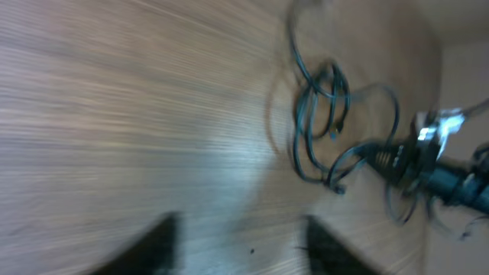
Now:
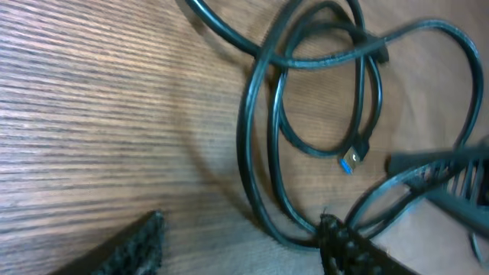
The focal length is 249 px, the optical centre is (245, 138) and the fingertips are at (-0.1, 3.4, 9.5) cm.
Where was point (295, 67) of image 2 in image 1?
[322, 93]
